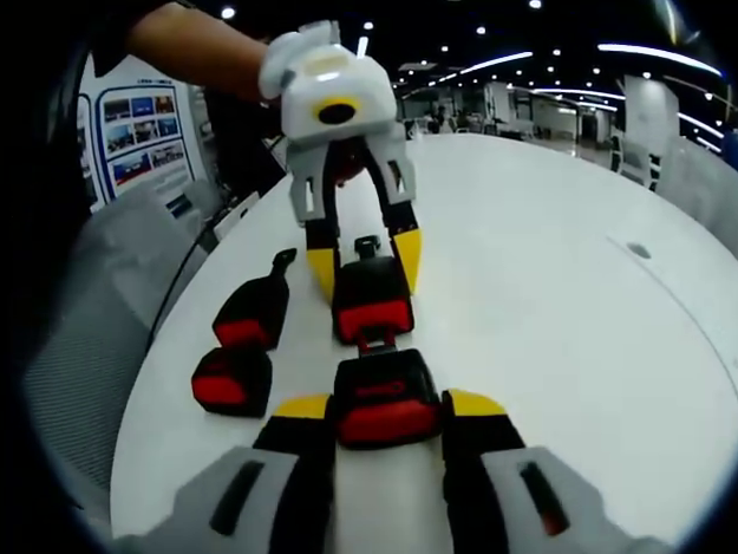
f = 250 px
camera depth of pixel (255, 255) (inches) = 12.5
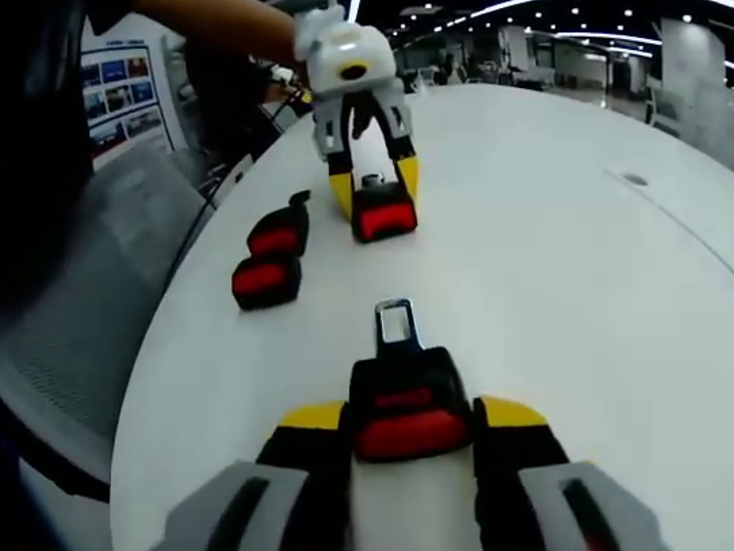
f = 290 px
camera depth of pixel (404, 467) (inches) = 4.1
